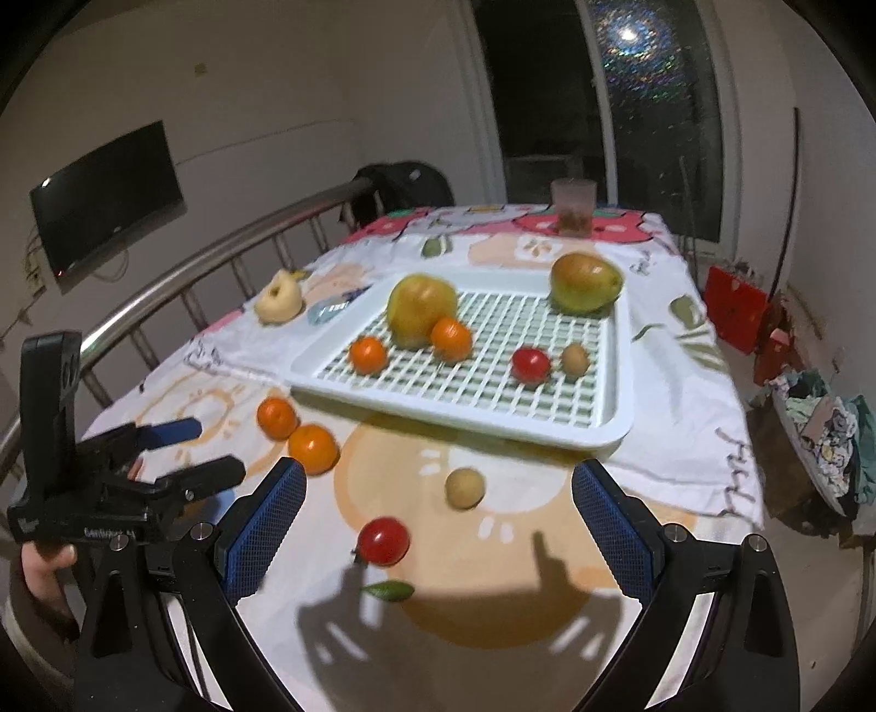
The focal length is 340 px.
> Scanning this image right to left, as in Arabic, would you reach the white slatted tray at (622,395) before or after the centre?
before
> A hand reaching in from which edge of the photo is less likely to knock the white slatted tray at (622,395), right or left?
left
